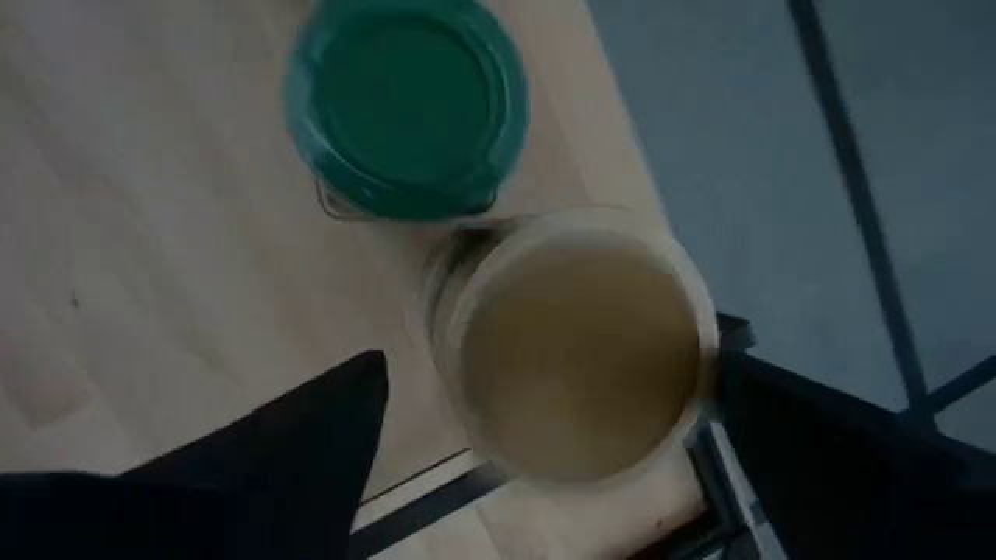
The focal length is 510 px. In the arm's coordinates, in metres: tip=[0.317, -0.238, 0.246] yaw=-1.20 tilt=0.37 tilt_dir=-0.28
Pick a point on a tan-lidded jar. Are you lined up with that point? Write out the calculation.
Tan-lidded jar: at (568, 338)
Where the gripper would land: (551, 368)
Offset right in the picture ≈ 0.001 m
Offset up in the picture ≈ 0.008 m
Picture right, in the arm's axes = (cos(yaw), sin(yaw)) = (cos(-1.20), sin(-1.20)) = (0.362, -0.932)
Picture up, in the arm's axes = (-sin(yaw), cos(yaw)) = (0.932, 0.362)
Move = offset right × picture right + offset up × picture up = 0.001 × (0.362, -0.932) + 0.008 × (0.932, 0.362) = (0.008, 0.002) m
Target = tip + move = (0.317, -0.238) + (0.008, 0.002) = (0.325, -0.236) m
Distance to move = √(0.008² + 0.002²) = 0.008 m
Lined up (within 0.02 m)? 0.008 < 0.02, so yes
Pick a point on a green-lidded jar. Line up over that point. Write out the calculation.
Green-lidded jar: at (406, 106)
Where the gripper would land: (551, 368)
Offset right in the picture ≈ -0.030 m
Offset up in the picture ≈ 0.052 m
Picture right, in the arm's axes = (cos(yaw), sin(yaw)) = (cos(-1.20), sin(-1.20)) = (0.362, -0.932)
Picture up, in the arm's axes = (-sin(yaw), cos(yaw)) = (0.932, 0.362)
Move = offset right × picture right + offset up × picture up = -0.030 × (0.362, -0.932) + 0.052 × (0.932, 0.362) = (0.038, 0.047) m
Target = tip + move = (0.317, -0.238) + (0.038, 0.047) = (0.355, -0.191) m
Distance to move = √(0.038² + 0.047²) = 0.060 m
Lined up before moving (within 0.02 m)? 0.060 ≥ 0.02, so no
